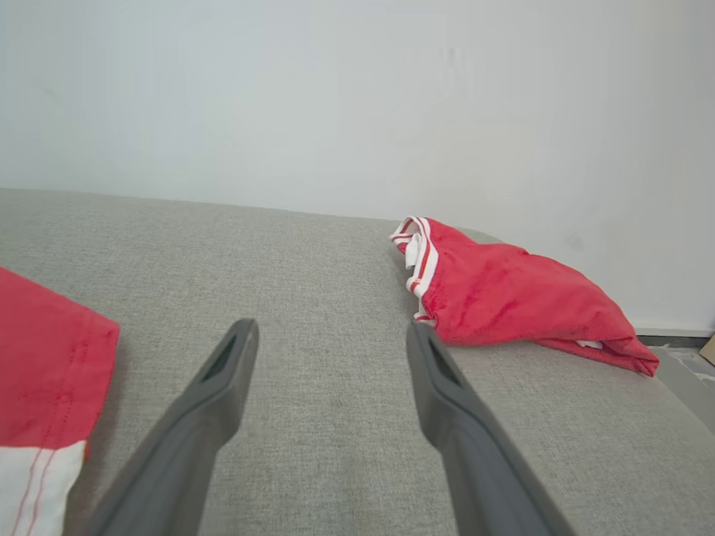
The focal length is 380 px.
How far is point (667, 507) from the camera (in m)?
0.196
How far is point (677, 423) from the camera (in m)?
0.252
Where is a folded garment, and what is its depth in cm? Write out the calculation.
Position in the image: (507, 296)
Edge pixels: (413, 272), (648, 348)
Size in the image = √((648 − 413)² + (348 − 272)²) = 247 px
True size ≈ 19.3 cm
Distance from the camera = focal length × true size ÷ size in the image = 380 × 19.3 ÷ 247 = 29.7 cm
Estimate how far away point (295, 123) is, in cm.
55.4
